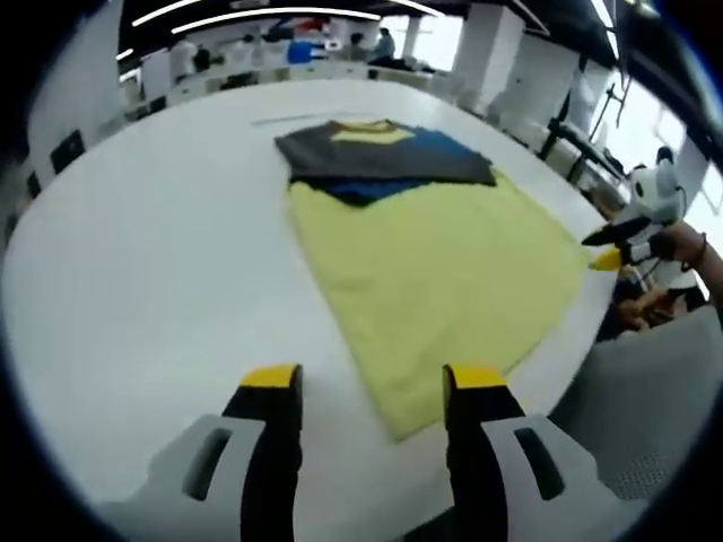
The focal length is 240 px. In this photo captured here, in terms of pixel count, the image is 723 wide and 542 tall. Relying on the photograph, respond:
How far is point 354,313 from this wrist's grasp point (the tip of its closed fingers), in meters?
0.038

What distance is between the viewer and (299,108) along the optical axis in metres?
0.438

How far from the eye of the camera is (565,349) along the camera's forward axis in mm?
156

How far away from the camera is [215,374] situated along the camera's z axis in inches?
4.42

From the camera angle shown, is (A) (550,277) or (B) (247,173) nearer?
(A) (550,277)

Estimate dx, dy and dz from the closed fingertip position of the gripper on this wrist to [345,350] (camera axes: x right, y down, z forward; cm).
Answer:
(-1.3, 0.2, 1.5)

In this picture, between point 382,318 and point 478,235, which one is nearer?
point 382,318

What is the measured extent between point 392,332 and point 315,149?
0.848 ft

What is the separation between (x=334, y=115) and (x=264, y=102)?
251mm

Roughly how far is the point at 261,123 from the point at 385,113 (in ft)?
0.916

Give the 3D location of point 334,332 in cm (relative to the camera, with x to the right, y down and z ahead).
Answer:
(-2.3, 4.2, 14.6)

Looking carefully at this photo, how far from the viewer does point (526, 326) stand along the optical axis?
0.167 meters

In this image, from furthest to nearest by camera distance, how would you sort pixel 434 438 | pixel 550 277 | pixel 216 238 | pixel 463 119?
1. pixel 463 119
2. pixel 550 277
3. pixel 216 238
4. pixel 434 438

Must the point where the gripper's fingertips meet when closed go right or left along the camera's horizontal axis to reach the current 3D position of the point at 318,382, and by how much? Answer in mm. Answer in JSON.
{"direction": "left", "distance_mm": 28}

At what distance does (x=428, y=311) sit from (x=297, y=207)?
14.9cm

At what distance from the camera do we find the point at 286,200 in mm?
221

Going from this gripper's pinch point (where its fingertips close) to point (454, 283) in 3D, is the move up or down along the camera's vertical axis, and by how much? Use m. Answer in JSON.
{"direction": "up", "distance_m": 0.035}

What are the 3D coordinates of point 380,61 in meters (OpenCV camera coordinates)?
(0.102, -2.283, 1.973)

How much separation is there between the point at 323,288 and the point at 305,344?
0.142ft

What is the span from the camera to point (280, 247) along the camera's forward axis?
0.598 ft

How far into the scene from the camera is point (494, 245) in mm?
224

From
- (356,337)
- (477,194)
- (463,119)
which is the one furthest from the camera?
(463,119)

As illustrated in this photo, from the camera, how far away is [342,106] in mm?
477

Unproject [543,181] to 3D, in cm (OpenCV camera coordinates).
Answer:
(38.9, -18.8, 41.3)

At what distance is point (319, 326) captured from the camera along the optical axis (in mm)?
146
